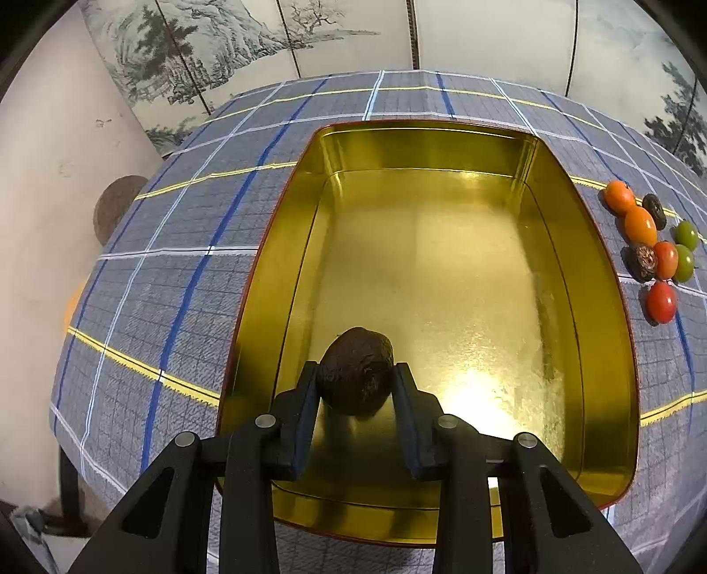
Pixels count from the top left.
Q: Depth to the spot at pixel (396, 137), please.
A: 17.7 centimeters, roughly.
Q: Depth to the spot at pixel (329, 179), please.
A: 20.3 centimeters, roughly.
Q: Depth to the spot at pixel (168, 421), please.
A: 13.6 centimeters, roughly.
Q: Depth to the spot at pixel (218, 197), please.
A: 23.6 centimeters, roughly.
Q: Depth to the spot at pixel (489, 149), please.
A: 16.9 centimeters, roughly.
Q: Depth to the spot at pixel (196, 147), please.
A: 32.8 centimeters, roughly.
